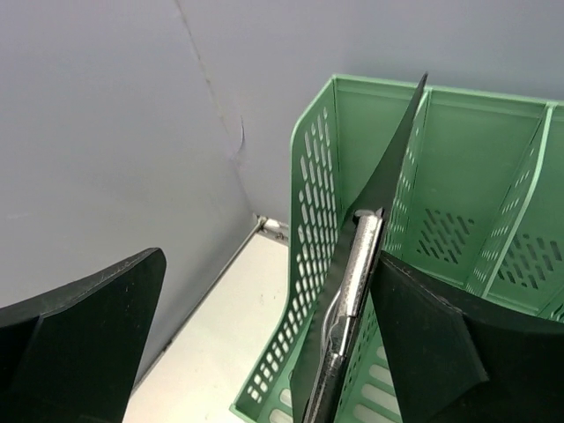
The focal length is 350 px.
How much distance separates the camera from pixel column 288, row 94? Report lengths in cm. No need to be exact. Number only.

36

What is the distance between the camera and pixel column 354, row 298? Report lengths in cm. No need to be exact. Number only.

11

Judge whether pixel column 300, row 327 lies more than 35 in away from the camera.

No.

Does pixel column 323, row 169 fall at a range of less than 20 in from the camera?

Yes.

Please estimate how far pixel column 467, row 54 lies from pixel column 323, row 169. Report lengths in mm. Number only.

141

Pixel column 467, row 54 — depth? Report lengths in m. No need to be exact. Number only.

0.25

